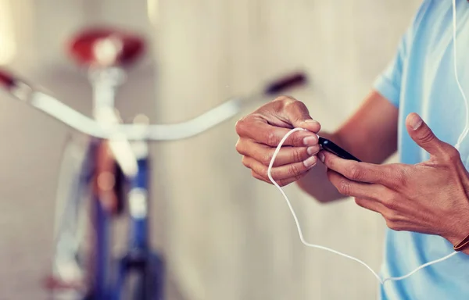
Operator: which one closer to camera, the handlebar grip located at (x=285, y=83) or the smartphone?
Robot: smartphone
